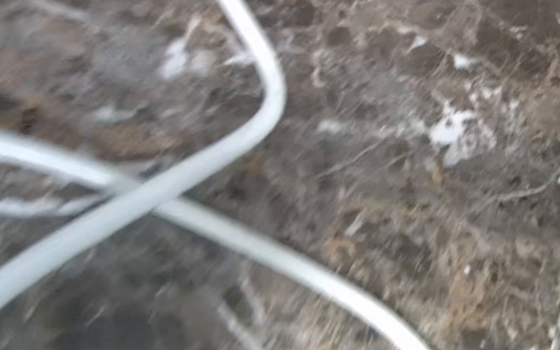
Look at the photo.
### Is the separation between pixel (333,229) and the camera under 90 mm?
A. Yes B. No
B

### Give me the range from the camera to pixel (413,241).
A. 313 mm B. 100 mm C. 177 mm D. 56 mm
C

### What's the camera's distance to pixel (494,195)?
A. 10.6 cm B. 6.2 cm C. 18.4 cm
C

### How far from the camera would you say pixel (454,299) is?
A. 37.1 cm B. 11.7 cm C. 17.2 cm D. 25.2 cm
C

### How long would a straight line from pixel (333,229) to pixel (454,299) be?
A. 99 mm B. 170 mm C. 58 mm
C

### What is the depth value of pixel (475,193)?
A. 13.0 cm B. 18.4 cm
B

